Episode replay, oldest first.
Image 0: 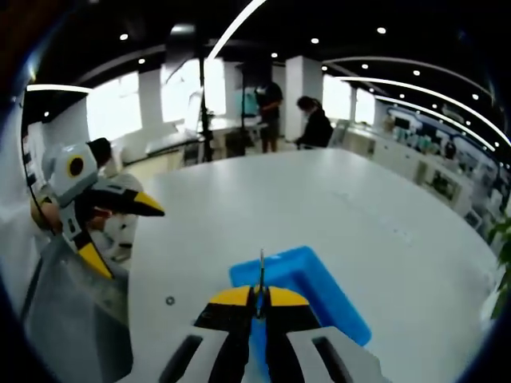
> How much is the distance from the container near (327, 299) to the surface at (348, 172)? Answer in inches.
23.7
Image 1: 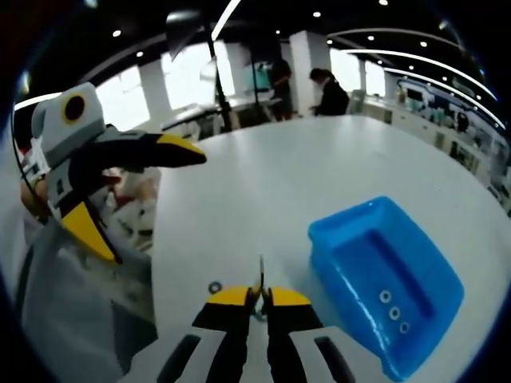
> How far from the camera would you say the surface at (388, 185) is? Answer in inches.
10.5
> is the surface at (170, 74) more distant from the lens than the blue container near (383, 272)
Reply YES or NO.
YES.
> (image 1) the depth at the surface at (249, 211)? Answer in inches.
10.2
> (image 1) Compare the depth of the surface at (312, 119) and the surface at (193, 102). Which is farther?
surface at (193, 102)
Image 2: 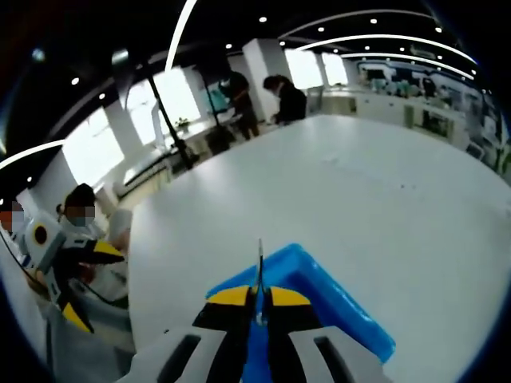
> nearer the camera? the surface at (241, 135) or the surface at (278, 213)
surface at (278, 213)
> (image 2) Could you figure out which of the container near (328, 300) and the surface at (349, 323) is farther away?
container near (328, 300)
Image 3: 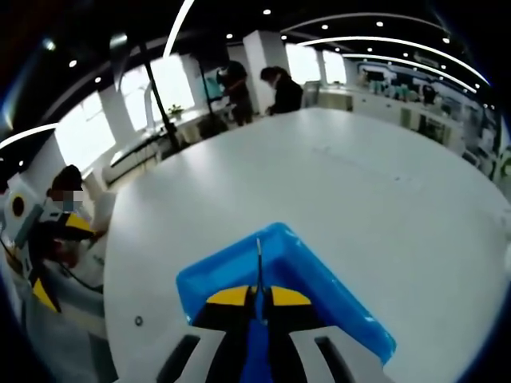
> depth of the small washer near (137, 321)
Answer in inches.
5.6
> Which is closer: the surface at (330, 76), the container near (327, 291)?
container near (327, 291)
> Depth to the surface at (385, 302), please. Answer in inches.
4.8
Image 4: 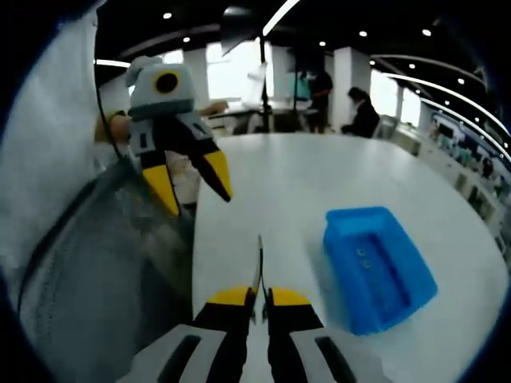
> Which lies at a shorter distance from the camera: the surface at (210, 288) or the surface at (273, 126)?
surface at (210, 288)
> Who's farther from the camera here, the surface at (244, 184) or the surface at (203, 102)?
surface at (203, 102)
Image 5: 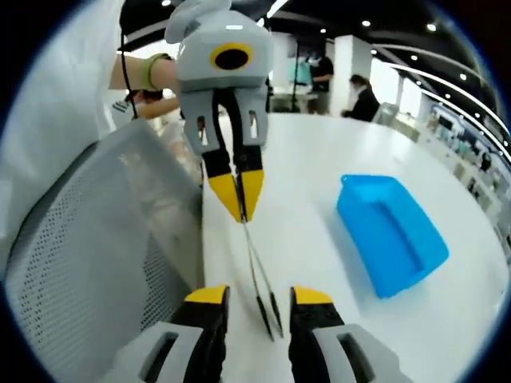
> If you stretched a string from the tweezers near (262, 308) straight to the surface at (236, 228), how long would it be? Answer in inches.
4.2
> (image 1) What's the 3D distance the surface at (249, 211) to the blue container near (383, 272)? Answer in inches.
8.1
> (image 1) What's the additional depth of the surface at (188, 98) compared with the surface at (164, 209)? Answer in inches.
103.2
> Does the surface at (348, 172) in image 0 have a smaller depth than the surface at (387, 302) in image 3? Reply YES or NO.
NO.
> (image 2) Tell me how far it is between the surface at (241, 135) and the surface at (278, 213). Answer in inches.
85.6
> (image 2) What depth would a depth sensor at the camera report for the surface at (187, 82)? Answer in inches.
111.5
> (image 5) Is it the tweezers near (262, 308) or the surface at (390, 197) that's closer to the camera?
tweezers near (262, 308)
